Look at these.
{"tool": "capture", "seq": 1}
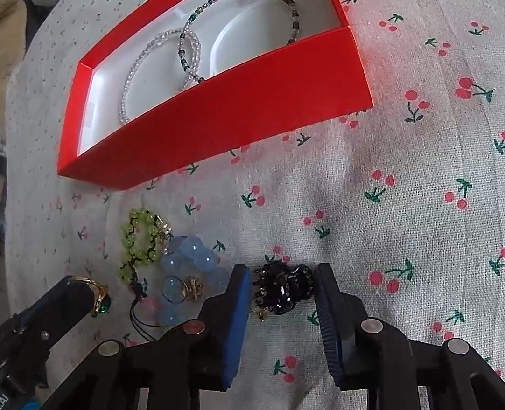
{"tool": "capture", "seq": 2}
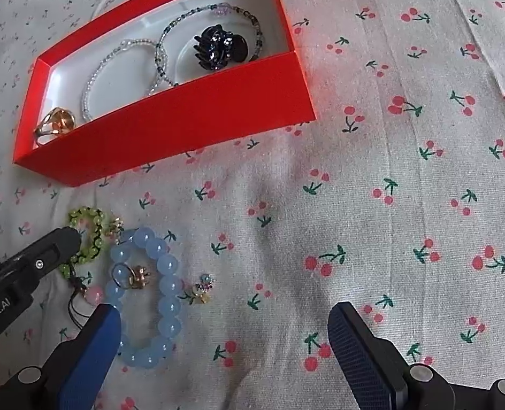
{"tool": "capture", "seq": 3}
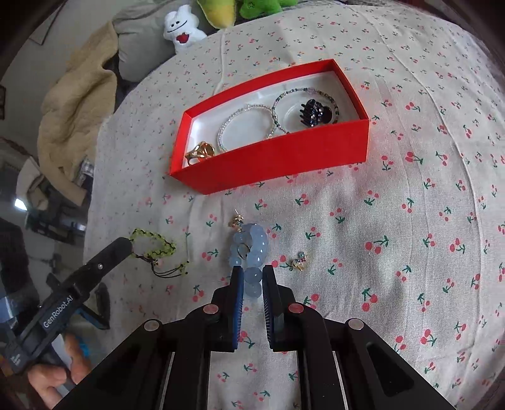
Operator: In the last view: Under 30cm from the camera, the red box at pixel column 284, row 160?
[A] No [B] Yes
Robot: B
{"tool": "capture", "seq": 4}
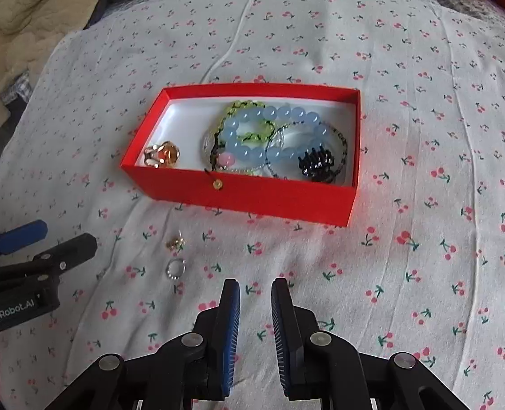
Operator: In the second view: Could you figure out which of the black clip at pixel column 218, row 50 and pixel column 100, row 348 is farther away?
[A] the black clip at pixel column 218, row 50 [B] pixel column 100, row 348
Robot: A
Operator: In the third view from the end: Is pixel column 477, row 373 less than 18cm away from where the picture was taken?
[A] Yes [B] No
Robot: A
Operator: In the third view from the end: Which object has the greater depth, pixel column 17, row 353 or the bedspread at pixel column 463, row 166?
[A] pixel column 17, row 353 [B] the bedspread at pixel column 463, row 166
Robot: A
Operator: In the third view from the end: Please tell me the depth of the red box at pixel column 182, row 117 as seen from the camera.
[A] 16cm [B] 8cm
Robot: A
